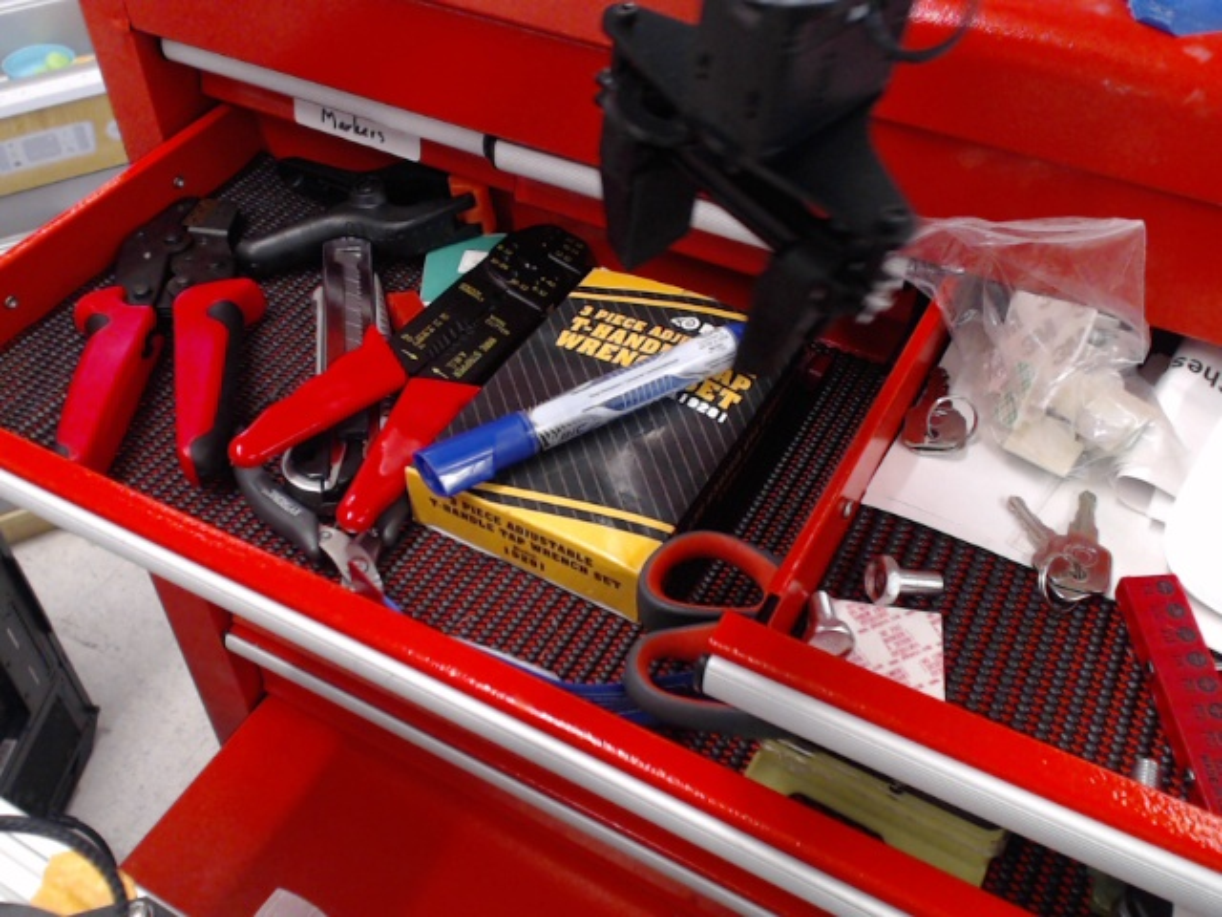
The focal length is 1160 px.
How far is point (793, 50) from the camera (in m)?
0.24
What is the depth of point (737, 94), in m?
0.26
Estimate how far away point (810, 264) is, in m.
0.27
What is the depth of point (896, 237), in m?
0.26
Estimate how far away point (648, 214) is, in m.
0.33
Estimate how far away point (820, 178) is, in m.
0.27
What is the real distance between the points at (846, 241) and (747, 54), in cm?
4.9
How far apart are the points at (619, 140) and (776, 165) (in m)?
0.05
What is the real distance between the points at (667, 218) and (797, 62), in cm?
9.4
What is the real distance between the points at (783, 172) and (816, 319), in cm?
5.8
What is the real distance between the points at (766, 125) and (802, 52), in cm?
1.9
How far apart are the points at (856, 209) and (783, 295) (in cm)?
2.9
